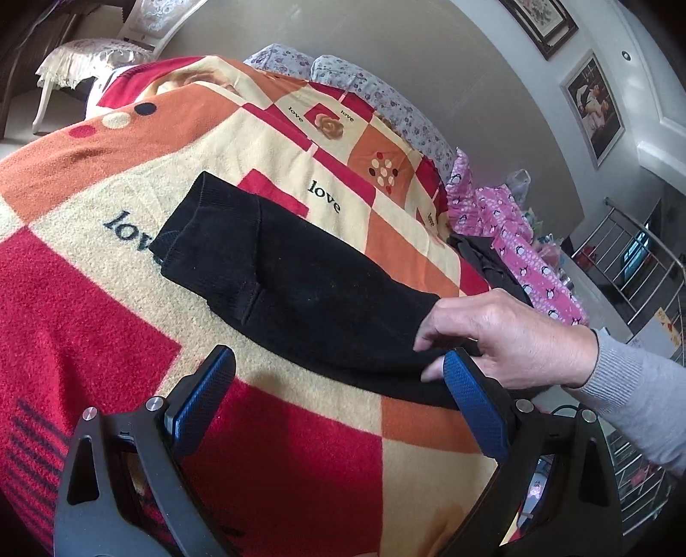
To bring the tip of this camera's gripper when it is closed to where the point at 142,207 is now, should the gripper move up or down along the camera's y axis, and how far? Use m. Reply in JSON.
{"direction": "up", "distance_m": 0.087}

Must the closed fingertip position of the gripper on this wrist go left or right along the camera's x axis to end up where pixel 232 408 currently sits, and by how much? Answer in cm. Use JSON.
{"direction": "left", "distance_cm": 5.1}

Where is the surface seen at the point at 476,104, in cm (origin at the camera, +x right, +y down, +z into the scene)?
(79.7, -102.0, 112.9)

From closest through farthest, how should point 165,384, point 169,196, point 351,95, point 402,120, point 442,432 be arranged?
point 165,384, point 169,196, point 442,432, point 351,95, point 402,120

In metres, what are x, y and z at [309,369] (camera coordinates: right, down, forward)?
(-0.019, 0.056, 0.159)

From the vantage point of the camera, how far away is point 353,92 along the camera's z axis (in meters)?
0.85

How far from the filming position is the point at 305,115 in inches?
25.21

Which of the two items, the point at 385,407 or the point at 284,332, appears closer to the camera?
the point at 284,332

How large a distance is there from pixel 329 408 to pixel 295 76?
42.51 inches

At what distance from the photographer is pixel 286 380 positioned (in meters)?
0.14

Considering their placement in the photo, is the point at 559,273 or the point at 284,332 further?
the point at 559,273

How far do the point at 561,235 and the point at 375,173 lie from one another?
205.4 centimetres

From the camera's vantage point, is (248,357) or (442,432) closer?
(248,357)

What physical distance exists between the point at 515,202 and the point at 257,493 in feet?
6.09

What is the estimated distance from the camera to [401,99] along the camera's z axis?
0.92 meters

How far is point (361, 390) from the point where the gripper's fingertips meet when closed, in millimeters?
64

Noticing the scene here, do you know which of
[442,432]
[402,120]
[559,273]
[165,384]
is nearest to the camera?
[165,384]

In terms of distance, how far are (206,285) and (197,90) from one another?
33.8 centimetres

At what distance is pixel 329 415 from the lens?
143 mm

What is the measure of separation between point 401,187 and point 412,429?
2.688 ft

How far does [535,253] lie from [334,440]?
51.11 inches

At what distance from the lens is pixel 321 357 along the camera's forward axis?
161 millimetres

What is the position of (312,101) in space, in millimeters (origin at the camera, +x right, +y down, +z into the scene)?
(-85, -568, 701)

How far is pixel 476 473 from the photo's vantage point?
0.18 m

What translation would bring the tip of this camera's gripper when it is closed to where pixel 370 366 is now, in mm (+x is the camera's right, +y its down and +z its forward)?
(22, 25, 46)

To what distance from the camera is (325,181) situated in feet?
1.16

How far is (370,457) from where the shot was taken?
13.8 cm
